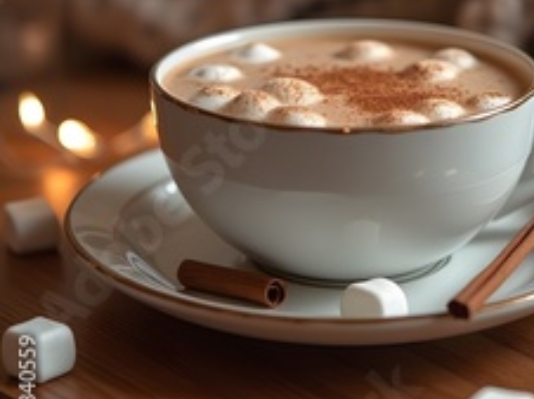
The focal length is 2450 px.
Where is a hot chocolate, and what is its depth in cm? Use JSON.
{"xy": [346, 81], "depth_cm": 71.2}
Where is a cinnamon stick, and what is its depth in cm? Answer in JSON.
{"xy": [513, 253], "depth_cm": 69.4}
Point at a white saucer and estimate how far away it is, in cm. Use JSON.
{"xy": [171, 232], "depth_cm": 72.8}
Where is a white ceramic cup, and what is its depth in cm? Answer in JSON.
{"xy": [369, 171], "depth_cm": 65.9}
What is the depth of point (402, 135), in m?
0.66
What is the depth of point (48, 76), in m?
0.94
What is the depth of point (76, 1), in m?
0.97
